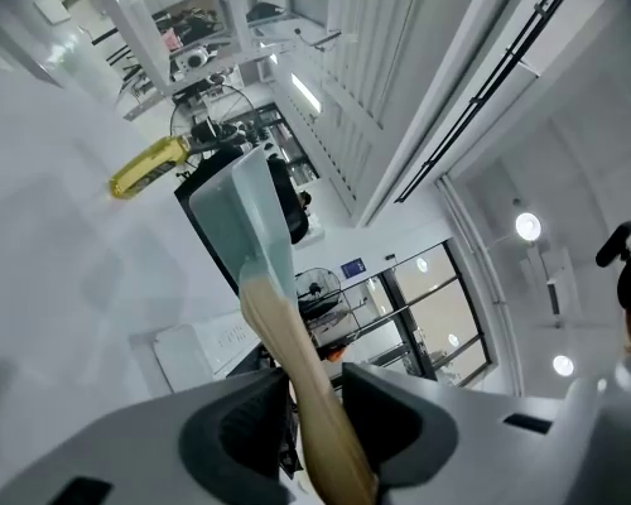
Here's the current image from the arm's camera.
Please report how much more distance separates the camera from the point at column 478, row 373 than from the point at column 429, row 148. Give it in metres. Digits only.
1.6

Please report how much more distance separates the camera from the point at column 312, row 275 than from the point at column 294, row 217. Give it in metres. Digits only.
2.8

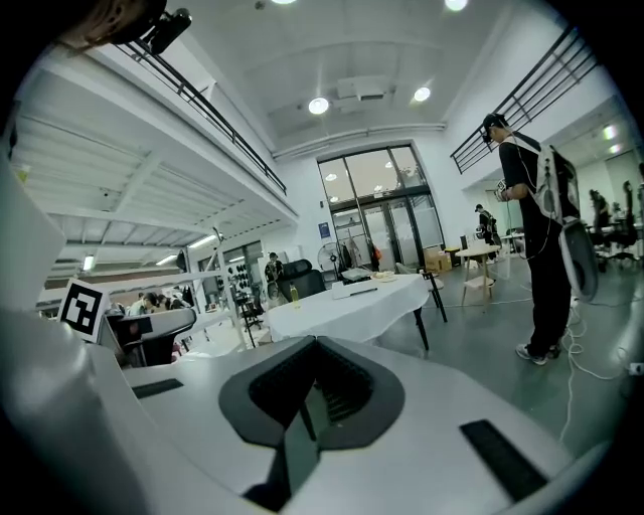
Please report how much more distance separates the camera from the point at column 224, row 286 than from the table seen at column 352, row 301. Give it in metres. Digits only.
0.5

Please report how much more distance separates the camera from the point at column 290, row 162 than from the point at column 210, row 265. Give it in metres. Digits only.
3.1

